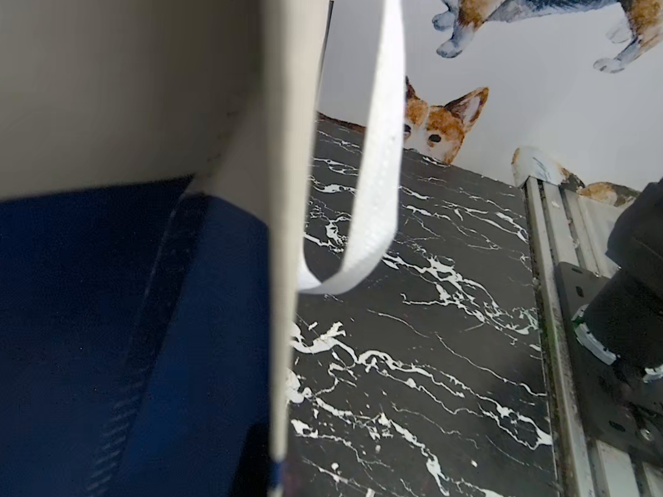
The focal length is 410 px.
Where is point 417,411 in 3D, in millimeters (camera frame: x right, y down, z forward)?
(60, 110, 321)

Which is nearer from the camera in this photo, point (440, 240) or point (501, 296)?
point (501, 296)

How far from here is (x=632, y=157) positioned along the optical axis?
0.616 m

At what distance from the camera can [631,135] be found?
1.975 ft

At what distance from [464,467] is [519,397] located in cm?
8.6

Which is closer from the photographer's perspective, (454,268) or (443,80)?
(454,268)

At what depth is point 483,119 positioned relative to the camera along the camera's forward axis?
2.105 feet

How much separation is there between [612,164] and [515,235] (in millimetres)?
215

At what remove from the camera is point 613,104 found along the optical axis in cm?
58.8

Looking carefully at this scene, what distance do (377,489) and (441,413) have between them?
79 mm

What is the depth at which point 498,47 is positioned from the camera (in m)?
0.585

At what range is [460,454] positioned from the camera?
1.005ft

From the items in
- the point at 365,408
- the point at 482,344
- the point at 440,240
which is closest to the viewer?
the point at 365,408

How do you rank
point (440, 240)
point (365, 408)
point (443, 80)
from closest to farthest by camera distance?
point (365, 408)
point (440, 240)
point (443, 80)

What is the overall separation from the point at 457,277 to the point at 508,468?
0.584 feet

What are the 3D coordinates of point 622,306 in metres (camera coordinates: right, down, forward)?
(0.235, 0.042, 0.380)

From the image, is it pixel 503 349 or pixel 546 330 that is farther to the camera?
pixel 546 330

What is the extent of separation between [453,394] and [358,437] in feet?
0.298

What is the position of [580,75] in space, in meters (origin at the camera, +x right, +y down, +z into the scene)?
(0.324, -0.216, 0.578)

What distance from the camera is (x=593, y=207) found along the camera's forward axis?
63.4cm

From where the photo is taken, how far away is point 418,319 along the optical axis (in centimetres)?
38.8

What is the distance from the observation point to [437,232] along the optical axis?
0.497 m

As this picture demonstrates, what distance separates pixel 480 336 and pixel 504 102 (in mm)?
374
